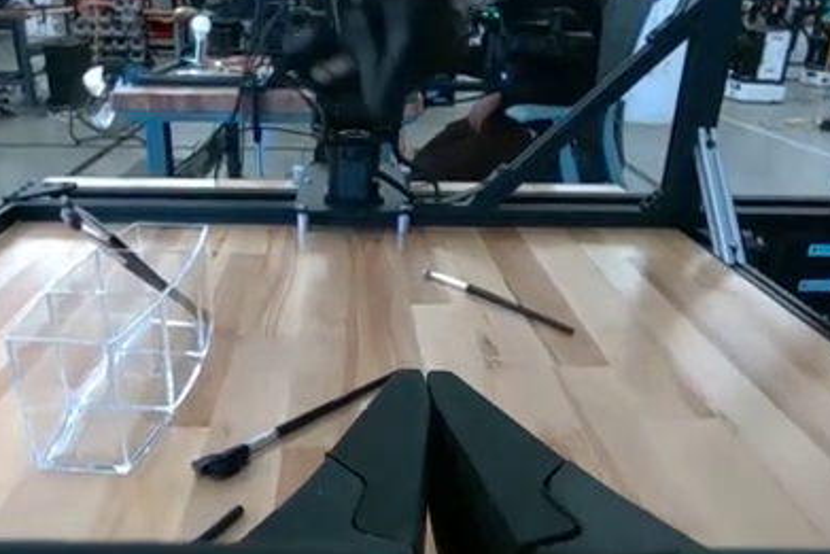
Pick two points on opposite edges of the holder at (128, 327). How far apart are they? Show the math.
Actual size ≈ 13.3 cm
Edges: (7, 349), (209, 349)
Size in pixels = 209 − 7 = 202 px
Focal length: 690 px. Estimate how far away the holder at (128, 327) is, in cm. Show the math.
Depth = focal length × actual size ÷ size in pixels = 690 × 13.3 ÷ 202 = 45.4 cm
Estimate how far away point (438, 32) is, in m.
0.429
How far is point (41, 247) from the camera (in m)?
0.665
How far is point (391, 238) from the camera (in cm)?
70.5
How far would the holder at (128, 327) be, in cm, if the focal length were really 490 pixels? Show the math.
Depth = focal length × actual size ÷ size in pixels = 490 × 13.3 ÷ 202 = 32.3 cm
